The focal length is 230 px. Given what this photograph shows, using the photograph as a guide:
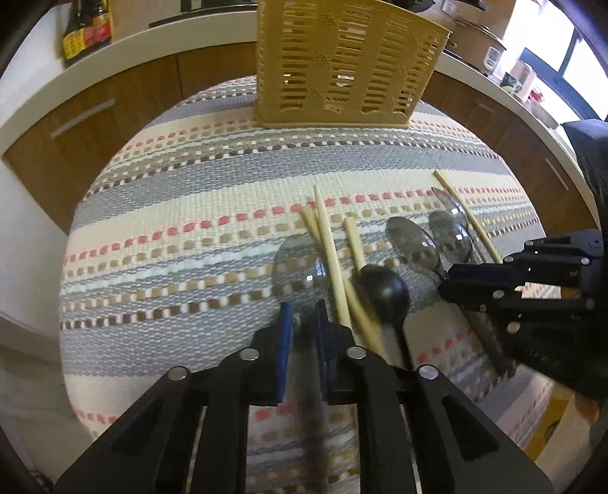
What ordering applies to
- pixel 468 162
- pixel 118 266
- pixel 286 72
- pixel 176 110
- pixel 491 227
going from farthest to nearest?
pixel 468 162, pixel 176 110, pixel 491 227, pixel 286 72, pixel 118 266

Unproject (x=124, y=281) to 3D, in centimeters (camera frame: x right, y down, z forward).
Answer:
(-12.4, 2.1, 12.4)

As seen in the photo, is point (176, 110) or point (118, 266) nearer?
point (118, 266)

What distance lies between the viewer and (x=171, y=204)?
0.15 metres

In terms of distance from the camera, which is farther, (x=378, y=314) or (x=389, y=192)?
(x=389, y=192)

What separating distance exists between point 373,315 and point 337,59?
0.20 metres

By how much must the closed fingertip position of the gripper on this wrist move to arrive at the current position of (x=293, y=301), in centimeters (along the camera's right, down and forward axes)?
(-0.6, -0.5, 0.5)

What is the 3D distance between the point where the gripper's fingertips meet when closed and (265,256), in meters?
0.04

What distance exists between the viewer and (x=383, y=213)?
0.566ft

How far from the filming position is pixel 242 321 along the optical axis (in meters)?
0.13

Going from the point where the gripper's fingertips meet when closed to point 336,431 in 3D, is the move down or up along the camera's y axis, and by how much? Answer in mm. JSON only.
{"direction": "down", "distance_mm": 68}

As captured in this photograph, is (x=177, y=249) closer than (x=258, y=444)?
No

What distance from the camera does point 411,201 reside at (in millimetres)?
185

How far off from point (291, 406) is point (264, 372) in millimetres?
56

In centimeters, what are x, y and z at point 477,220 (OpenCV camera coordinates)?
(17.2, -3.0, 18.4)

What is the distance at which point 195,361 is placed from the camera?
0.11m

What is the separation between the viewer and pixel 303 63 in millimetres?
150

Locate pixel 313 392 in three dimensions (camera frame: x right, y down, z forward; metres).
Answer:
(0.005, 0.079, 0.113)

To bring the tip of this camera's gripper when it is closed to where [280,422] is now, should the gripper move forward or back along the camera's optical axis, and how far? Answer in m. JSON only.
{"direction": "back", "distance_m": 0.028}

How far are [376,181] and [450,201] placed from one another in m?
0.08

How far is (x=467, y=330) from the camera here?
0.451ft

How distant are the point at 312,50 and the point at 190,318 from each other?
218 mm

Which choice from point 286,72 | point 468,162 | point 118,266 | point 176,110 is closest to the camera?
point 118,266

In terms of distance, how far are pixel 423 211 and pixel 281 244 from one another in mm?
125

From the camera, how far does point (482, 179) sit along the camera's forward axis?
0.23m

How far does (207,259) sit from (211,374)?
0.280 ft

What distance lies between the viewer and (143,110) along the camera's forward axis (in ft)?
0.81
